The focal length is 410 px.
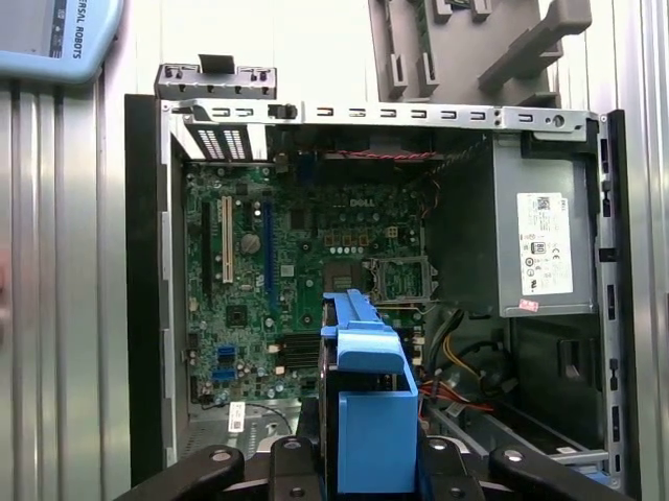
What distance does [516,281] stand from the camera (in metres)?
0.312

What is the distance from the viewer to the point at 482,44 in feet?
1.566

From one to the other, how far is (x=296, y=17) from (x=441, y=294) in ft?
1.128

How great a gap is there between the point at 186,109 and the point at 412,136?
0.159 m

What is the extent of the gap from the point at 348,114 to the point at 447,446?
22.7 centimetres

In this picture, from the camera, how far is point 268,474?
4.11 inches

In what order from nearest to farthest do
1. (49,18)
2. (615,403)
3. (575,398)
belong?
(615,403) < (575,398) < (49,18)

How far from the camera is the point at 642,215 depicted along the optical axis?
19.97 inches

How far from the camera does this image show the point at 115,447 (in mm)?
417

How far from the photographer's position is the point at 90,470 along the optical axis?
0.413m

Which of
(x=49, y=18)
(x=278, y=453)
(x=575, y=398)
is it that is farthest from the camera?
(x=49, y=18)

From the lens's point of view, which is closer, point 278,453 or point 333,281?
point 278,453

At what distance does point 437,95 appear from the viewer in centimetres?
46.8

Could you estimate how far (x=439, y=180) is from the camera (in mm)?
416

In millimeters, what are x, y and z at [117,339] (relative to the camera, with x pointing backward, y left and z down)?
(-421, 223, 86)

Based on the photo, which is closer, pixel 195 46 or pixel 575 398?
pixel 575 398

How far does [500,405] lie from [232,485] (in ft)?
1.324

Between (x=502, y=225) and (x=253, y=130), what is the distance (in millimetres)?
210

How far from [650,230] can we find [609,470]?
33.4cm

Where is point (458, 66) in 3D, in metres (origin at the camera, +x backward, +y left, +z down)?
(-0.472, -0.142, -0.219)

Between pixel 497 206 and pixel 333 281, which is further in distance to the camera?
pixel 333 281

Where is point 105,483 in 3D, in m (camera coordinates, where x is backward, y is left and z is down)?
(-0.415, 0.233, 0.231)

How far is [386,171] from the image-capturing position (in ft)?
1.117
